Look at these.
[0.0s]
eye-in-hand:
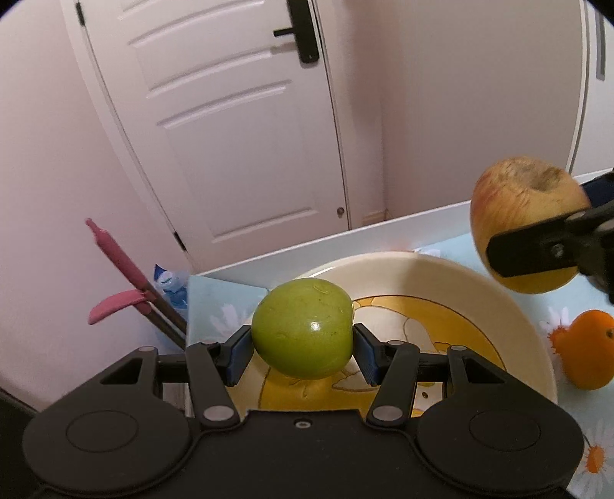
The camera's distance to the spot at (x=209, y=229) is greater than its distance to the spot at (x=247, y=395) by 40.6 in.
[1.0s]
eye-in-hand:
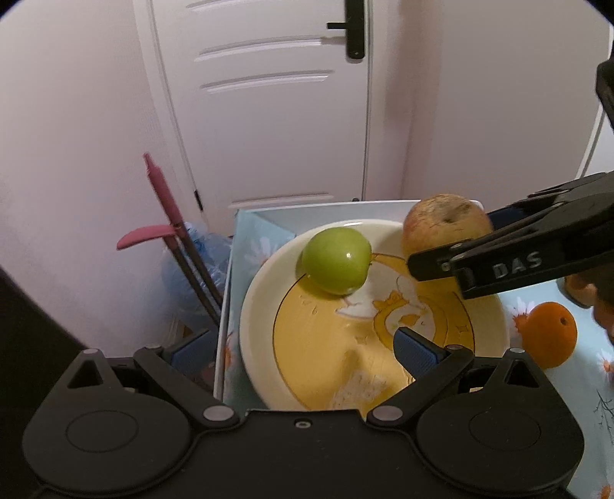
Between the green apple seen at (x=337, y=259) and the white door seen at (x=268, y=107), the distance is 38.2 in.
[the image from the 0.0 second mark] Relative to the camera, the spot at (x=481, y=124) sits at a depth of 19.5 in.
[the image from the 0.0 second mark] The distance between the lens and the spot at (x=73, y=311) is 20.4 in.
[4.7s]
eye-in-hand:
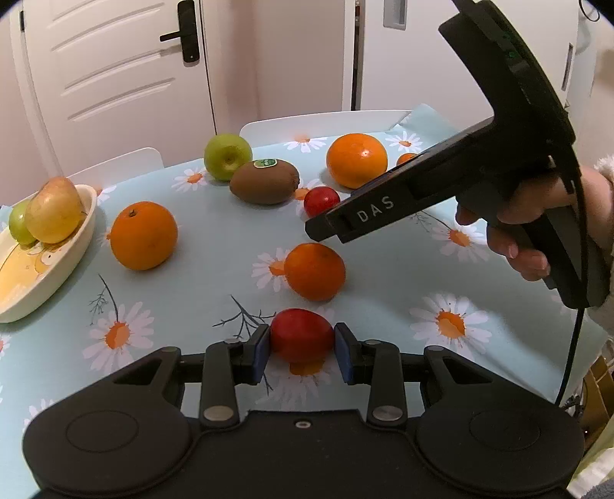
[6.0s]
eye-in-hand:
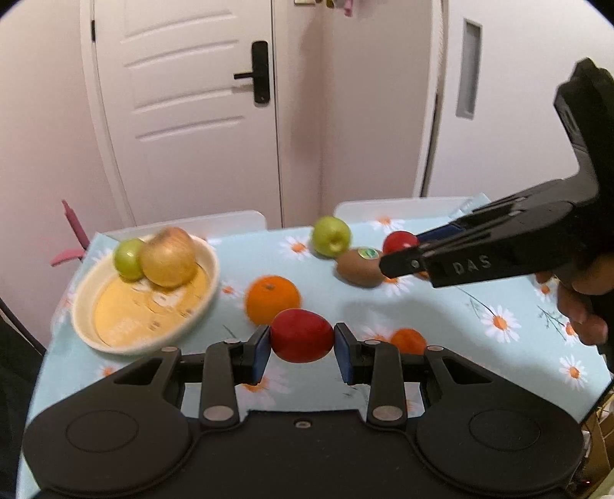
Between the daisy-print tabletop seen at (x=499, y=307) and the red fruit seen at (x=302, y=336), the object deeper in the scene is the daisy-print tabletop.
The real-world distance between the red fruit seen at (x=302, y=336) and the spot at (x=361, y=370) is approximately 1.6 in.
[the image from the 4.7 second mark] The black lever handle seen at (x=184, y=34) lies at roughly 28.9 in from the camera.
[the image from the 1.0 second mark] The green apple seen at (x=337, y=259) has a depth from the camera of 8.2 in.
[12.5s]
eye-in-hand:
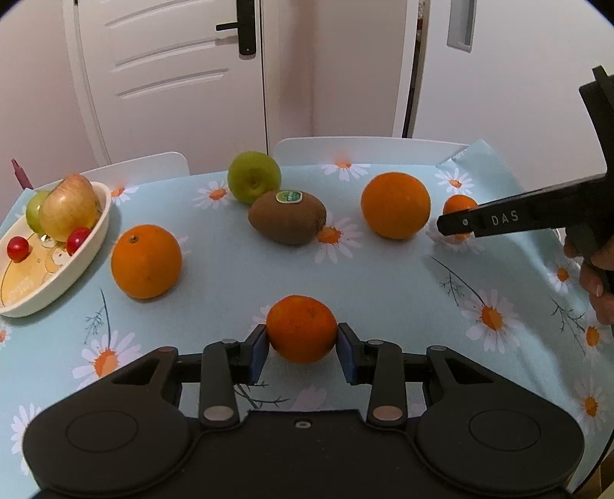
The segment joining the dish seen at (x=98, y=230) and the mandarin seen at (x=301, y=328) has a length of 8.1 in.
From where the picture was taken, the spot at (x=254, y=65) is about 35.1 in away.
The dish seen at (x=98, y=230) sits 8.2 in from the camera.
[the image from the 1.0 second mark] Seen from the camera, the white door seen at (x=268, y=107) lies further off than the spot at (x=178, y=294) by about 6.7 in.
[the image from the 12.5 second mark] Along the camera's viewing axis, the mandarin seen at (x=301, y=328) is 5.2 in out.
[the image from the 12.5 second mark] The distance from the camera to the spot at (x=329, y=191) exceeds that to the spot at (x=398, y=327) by 4.3 in.
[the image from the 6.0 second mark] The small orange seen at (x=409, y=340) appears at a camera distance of 9.5 in.
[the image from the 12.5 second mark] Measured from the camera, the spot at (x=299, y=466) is 1.8 in away.
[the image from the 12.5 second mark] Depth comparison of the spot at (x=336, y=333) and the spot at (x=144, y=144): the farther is the spot at (x=144, y=144).
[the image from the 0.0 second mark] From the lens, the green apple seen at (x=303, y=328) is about 4.9 in away.
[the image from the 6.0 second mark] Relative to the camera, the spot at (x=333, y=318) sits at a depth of 12.0 in.
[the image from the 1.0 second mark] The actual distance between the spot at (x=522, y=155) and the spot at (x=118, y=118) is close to 42.8 in.
